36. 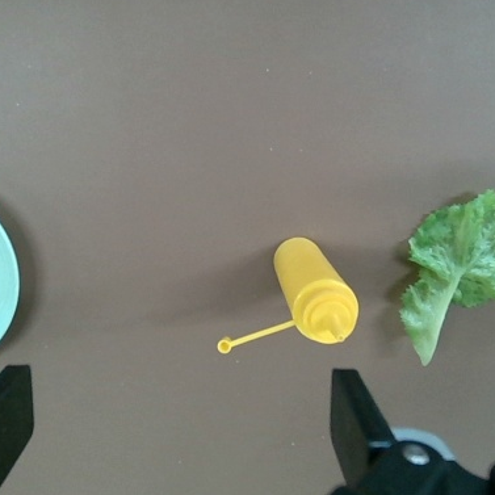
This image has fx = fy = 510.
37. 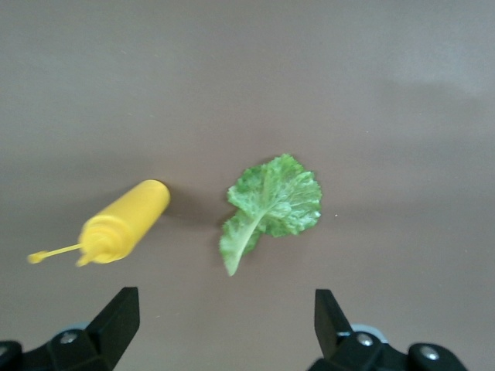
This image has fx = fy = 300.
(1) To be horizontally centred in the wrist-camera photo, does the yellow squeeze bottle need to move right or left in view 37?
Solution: right
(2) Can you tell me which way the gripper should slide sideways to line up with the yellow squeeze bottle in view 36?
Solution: right
